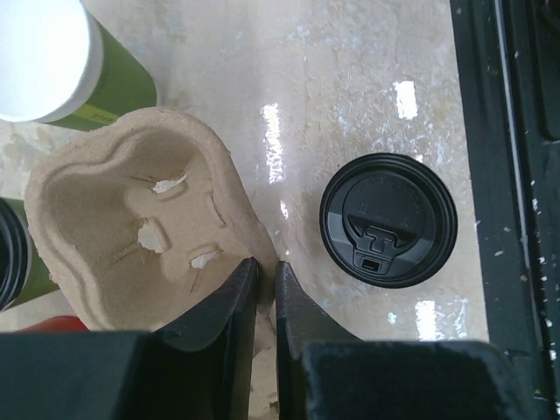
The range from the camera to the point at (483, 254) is 0.266 meters.
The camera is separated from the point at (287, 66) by 0.287 meters.
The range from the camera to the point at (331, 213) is 0.242 meters.
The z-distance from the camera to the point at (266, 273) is 0.147 meters.
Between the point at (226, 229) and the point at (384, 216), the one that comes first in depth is the point at (226, 229).
